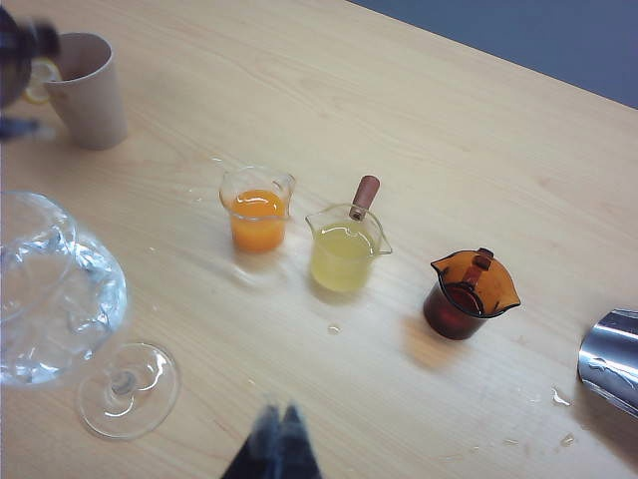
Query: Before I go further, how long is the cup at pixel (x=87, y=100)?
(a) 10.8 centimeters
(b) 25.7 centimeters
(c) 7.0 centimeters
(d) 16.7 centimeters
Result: (a)
